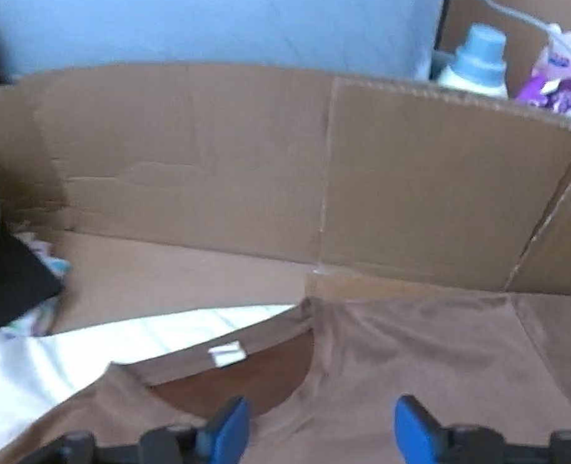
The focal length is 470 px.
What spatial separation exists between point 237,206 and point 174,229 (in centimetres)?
8.7

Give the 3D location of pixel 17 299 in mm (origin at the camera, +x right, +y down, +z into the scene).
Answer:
(-276, 60, 411)

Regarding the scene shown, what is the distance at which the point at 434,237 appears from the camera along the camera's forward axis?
43.1 cm

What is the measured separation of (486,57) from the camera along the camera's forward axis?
384mm

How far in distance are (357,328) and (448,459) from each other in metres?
0.307

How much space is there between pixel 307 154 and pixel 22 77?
0.291m

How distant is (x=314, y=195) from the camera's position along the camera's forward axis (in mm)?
434

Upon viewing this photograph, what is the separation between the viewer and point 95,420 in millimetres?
335

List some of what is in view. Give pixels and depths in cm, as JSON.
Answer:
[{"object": "brown T-shirt", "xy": [480, 356], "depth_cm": 37.1}]

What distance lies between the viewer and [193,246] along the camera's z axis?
1.680ft

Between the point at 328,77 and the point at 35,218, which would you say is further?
the point at 35,218

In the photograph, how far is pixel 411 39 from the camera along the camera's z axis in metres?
0.361

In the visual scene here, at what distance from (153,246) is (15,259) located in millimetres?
161

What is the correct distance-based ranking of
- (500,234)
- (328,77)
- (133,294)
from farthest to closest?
(133,294)
(500,234)
(328,77)

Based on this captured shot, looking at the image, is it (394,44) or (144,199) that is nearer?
(394,44)

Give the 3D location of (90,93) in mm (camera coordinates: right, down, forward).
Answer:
(-183, -134, 393)

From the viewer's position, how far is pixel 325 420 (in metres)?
0.343

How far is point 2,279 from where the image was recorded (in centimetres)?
41.2
